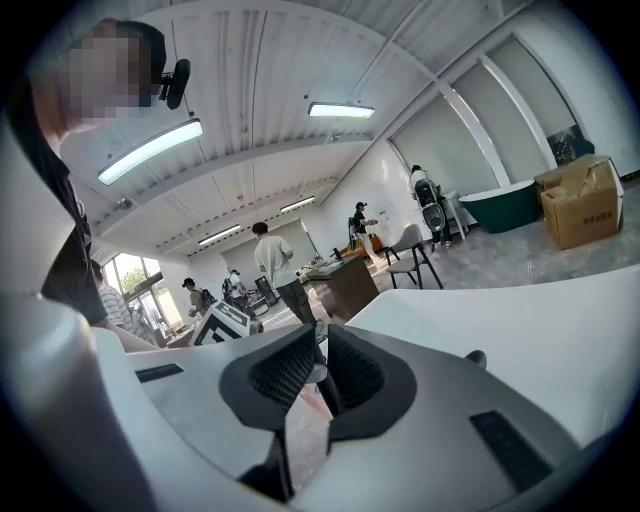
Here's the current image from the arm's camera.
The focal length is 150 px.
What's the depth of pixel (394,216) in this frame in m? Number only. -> 3.72
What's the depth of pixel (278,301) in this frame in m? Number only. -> 5.00
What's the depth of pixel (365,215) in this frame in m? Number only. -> 4.58
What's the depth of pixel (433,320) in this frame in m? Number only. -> 0.64
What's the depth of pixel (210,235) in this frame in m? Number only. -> 3.76
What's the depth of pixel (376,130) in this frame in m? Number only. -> 2.82
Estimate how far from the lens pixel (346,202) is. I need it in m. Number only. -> 5.03
